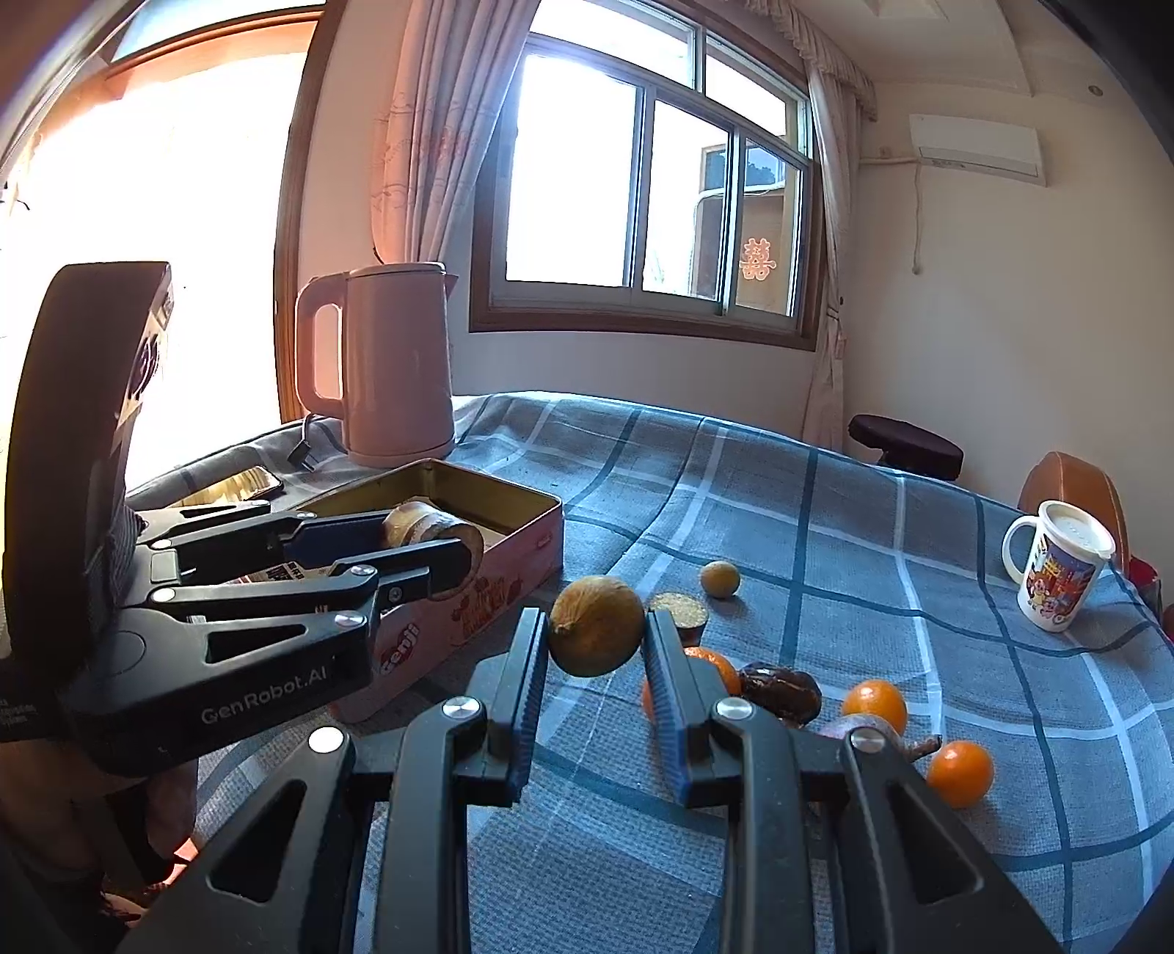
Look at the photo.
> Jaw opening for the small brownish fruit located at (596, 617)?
The small brownish fruit located at (596, 617): about 25 mm.
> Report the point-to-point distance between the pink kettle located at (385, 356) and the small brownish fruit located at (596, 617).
About 439 mm, straight-line.
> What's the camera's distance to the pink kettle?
Looks like 436 mm.
